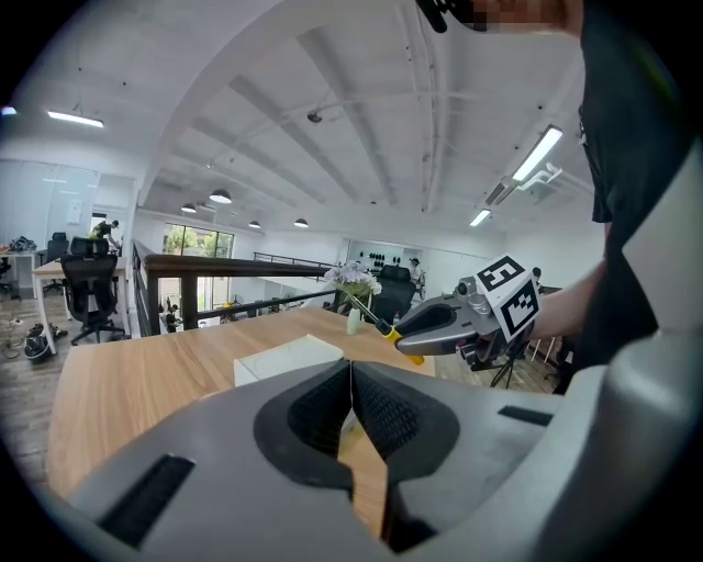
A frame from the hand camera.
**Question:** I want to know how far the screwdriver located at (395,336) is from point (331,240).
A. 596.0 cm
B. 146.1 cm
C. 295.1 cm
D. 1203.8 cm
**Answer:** A

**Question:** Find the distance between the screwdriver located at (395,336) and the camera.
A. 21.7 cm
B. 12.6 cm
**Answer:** A

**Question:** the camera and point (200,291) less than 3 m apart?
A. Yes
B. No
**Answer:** B

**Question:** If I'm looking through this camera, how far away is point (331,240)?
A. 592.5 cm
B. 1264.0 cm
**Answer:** A

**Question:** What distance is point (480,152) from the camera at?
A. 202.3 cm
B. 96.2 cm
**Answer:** A

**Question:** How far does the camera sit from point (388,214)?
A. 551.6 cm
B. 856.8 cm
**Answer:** A

